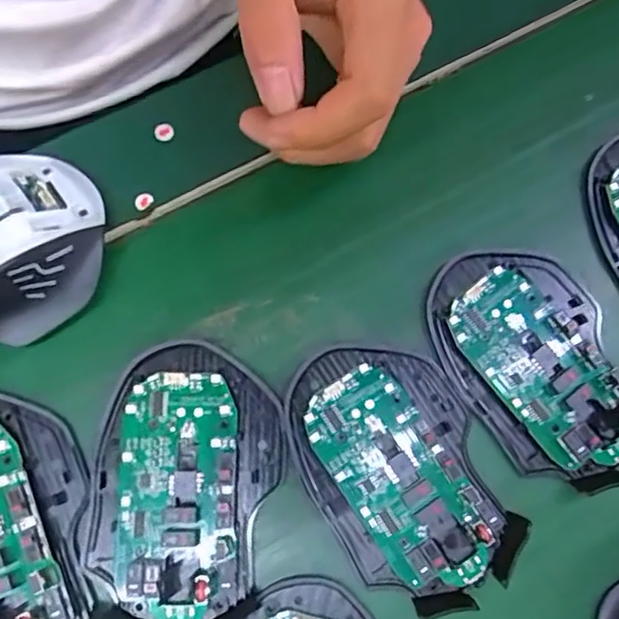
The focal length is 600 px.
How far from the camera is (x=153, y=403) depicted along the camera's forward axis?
25.1cm

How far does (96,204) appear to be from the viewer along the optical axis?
26.9 cm

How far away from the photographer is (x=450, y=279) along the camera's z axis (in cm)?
26.8

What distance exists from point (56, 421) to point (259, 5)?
17.7 cm

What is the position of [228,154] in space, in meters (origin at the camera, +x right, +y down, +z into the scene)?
(-0.035, -0.069, 0.288)

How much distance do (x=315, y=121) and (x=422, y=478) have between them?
0.143 m

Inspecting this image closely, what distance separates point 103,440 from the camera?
0.252 meters

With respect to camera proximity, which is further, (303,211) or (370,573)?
(303,211)

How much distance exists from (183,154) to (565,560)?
28.3 cm

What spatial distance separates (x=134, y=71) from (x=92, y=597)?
0.297 metres

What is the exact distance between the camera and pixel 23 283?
24.7 centimetres

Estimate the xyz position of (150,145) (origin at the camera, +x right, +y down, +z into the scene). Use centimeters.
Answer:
(-7.0, -7.2, 29.0)

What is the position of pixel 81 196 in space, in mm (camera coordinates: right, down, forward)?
(-93, -45, 267)

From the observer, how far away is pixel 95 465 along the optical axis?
250 mm

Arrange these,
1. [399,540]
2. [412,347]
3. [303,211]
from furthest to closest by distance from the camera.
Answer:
[303,211] > [412,347] > [399,540]

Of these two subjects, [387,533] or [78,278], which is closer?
[387,533]

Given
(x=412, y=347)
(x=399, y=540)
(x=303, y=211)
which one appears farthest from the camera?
(x=303, y=211)

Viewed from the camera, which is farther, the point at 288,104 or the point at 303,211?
the point at 303,211

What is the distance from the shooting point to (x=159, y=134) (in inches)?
11.44

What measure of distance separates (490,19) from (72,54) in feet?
0.752

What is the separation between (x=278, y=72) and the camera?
232 millimetres

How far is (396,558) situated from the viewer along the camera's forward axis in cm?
23.2

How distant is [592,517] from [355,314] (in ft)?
0.548
